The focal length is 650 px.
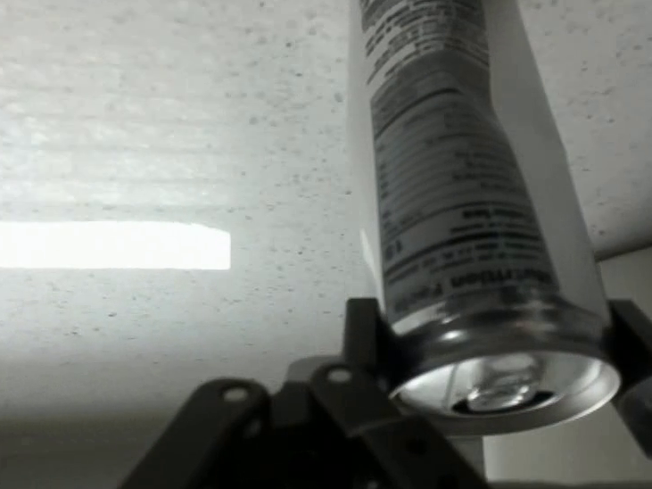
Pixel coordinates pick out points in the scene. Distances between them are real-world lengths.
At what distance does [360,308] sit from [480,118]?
2.21 inches

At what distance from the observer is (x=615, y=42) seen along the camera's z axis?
0.264 meters

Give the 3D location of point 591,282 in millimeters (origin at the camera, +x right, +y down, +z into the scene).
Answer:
(60, 9, 144)

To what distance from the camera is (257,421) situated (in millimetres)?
111

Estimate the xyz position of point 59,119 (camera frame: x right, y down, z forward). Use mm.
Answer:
(-109, -51, 277)

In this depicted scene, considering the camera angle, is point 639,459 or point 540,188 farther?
point 639,459

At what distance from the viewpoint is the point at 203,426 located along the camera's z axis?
0.346 feet

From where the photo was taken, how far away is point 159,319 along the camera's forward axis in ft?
1.342

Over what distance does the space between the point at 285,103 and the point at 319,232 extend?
90 millimetres

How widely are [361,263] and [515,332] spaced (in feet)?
0.818

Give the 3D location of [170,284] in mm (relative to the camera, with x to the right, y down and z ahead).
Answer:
(-88, 23, 380)

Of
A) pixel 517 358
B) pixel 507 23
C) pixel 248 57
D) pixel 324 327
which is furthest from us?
pixel 324 327

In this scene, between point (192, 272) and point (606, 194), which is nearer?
point (606, 194)

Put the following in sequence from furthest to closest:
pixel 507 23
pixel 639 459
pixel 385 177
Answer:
pixel 639 459, pixel 507 23, pixel 385 177

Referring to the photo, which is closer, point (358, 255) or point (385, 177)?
point (385, 177)

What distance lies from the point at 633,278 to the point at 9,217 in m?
0.334

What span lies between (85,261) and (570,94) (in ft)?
0.843

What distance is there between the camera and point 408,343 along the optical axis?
138mm

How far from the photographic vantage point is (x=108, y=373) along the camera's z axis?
1.507 ft

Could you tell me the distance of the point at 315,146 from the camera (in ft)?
0.984

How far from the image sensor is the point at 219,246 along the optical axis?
0.354 meters

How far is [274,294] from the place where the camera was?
0.395 metres

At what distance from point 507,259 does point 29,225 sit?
266 mm
